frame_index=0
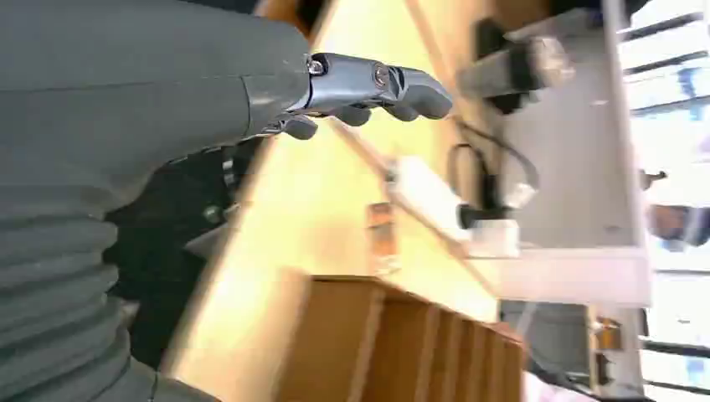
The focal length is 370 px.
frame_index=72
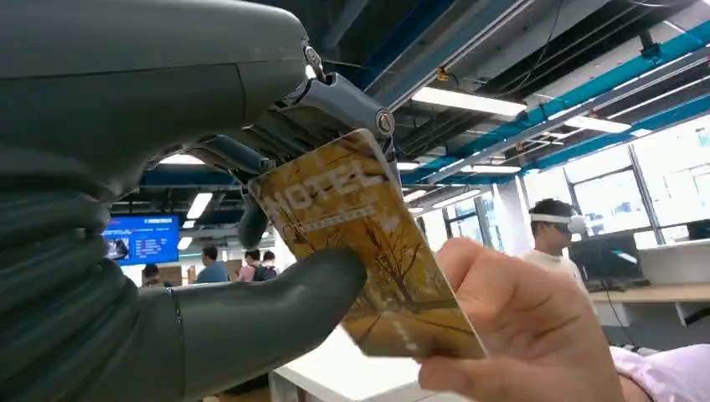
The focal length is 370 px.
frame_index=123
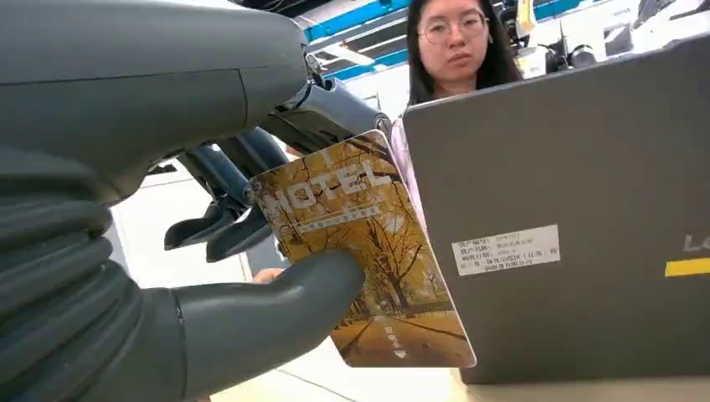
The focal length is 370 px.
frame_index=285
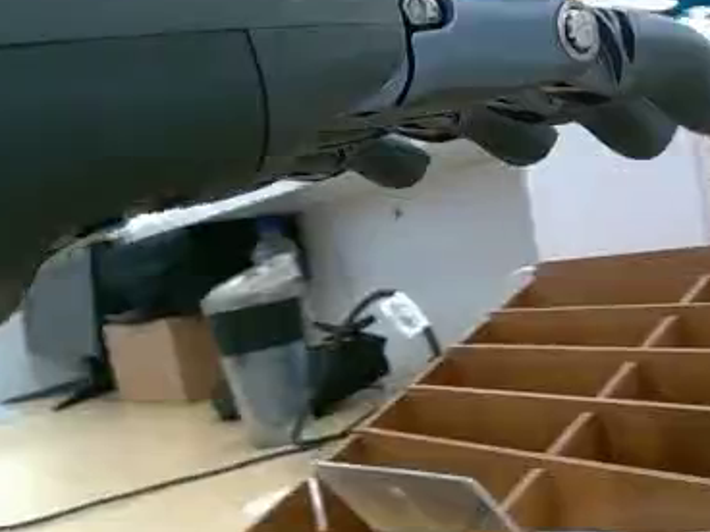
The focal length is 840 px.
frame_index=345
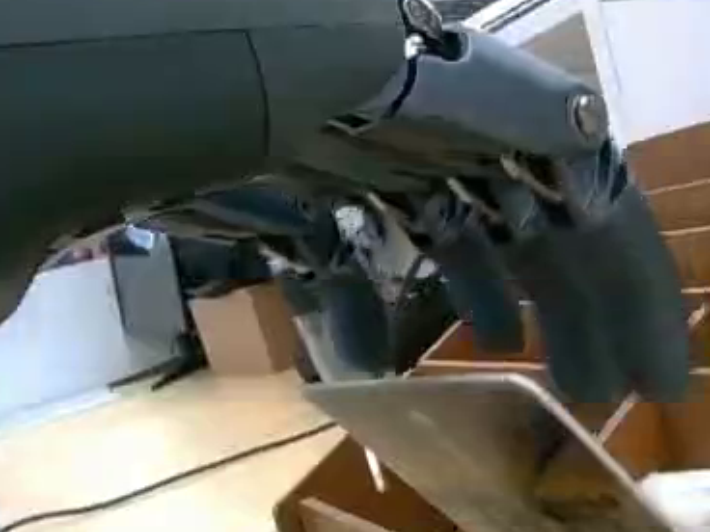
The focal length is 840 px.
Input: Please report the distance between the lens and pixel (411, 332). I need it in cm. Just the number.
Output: 85.3
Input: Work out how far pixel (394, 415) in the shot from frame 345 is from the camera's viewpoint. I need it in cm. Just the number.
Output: 11.0
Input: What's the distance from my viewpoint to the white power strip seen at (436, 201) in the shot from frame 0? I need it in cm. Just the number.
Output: 49.9
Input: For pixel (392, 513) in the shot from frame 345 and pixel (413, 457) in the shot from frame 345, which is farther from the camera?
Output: pixel (392, 513) in the shot from frame 345
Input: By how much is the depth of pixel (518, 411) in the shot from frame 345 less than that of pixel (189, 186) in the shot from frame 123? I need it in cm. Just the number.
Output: 53.9
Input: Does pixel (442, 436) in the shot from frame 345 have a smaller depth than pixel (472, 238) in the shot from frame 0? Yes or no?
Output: yes
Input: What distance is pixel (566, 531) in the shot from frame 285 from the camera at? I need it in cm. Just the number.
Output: 23.7
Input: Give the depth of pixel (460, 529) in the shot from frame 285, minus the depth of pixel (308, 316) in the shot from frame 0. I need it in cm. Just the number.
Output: -15.4
